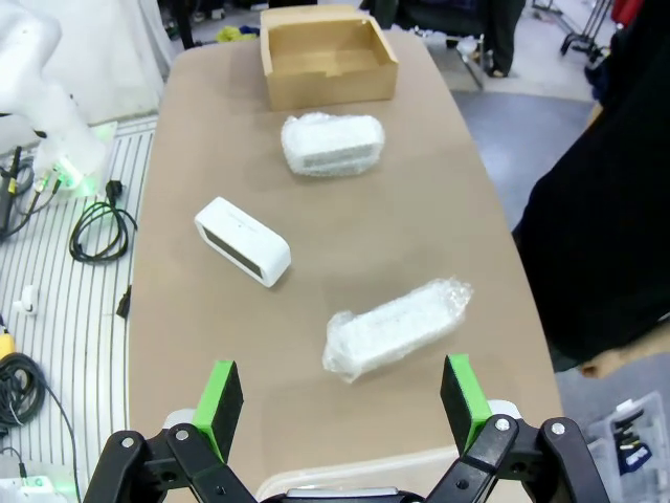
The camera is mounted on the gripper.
### Who is nearer to the camera, the bare clock @ (242, 239) or the point at (103, 149)?
bare clock @ (242, 239)

### I want to know how far the point at (123, 21) is from the camera. Use cm. Just the number.
129.7

### distance camera the point at (222, 428)
Use cm. Just the number.
12.1

### the camera and the point at (312, 105) more than 100 centimeters apart? Reply YES or NO.
NO

### Seen from the camera, which is farther off, the point at (230, 35) or the point at (446, 290)?
point at (230, 35)

